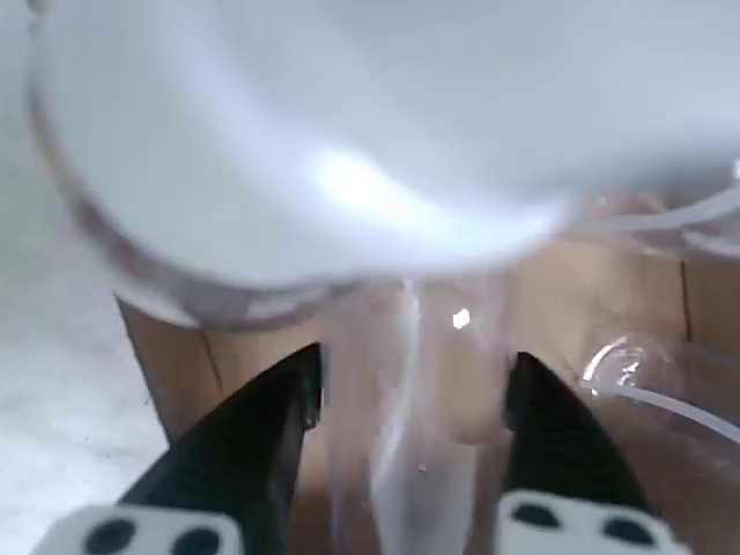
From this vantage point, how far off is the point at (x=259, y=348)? 13.3 cm.
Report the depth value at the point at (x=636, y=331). 17.1 cm.
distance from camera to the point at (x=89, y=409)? 14.1 cm.
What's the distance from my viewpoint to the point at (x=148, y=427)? 14.6 cm.
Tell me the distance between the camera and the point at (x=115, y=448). 14.5 cm.
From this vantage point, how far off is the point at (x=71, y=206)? 12.9 cm.
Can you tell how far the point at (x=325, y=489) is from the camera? 14.1 cm.
